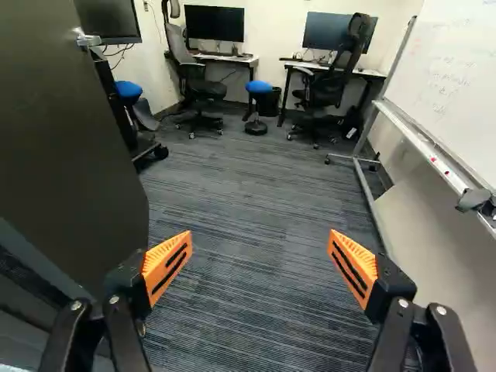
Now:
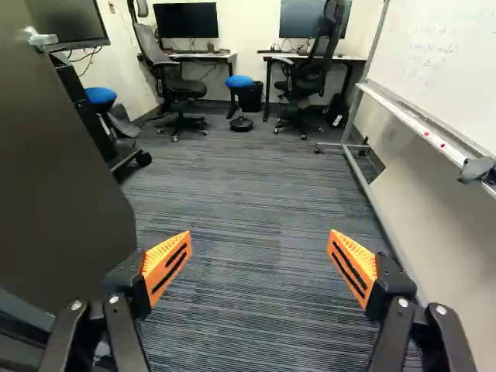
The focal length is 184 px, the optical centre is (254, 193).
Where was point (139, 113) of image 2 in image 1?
[160, 108]
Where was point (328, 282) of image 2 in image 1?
[324, 289]
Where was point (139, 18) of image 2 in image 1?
[170, 19]
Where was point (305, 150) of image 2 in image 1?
[316, 160]
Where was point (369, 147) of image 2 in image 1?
[379, 163]
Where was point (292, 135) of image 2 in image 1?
[305, 143]
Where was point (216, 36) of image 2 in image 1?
[241, 40]
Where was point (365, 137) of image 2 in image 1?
[377, 153]
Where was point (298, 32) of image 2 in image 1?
[321, 43]
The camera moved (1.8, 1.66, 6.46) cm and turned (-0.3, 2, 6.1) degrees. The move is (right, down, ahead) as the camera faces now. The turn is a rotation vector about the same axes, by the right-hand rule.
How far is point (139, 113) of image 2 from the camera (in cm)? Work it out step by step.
Match in image 1: (160, 108)
Lens distortion: small
Without the rotation = (160, 108) rotated by (0.3, -2, -6.1) degrees = (143, 116)
Disparity in x = 143 − 139 = 4 px, too small to triangulate
Depth by eye ≈ 254.5 cm
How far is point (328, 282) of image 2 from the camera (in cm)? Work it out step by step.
Match in image 1: (324, 289)
Lens distortion: small
Without the rotation = (324, 289) rotated by (0.3, -2, -6.1) degrees = (326, 279)
Disparity in y = 279 − 282 = -3 px, too small to triangulate
Depth by eye ≈ 96.7 cm
